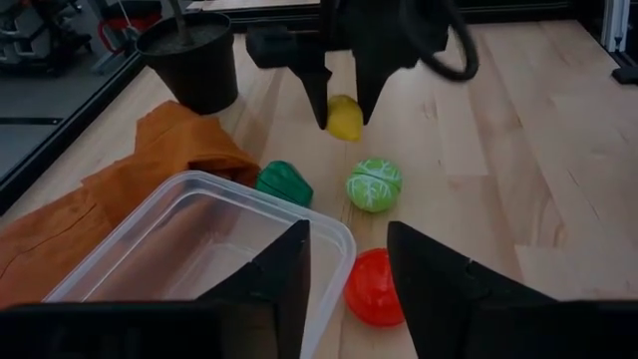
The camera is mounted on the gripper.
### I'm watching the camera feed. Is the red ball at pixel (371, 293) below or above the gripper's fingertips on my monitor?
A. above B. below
B. below

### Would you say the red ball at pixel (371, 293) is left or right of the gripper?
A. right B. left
A. right

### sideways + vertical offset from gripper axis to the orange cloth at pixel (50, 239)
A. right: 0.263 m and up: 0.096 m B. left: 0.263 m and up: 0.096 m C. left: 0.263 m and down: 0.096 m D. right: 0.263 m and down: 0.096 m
C. left: 0.263 m and down: 0.096 m

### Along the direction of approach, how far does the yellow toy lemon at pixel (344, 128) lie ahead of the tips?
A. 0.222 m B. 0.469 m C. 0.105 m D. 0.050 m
A. 0.222 m

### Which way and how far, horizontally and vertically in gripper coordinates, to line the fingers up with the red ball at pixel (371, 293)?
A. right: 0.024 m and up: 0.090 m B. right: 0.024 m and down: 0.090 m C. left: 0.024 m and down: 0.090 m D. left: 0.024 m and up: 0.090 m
B. right: 0.024 m and down: 0.090 m

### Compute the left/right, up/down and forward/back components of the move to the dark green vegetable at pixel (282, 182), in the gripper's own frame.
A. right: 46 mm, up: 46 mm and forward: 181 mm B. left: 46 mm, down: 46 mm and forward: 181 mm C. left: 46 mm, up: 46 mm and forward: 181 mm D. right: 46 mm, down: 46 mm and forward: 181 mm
B. left: 46 mm, down: 46 mm and forward: 181 mm

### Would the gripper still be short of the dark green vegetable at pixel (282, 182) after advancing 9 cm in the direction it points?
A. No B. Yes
B. Yes

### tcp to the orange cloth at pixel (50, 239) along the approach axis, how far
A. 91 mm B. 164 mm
B. 164 mm

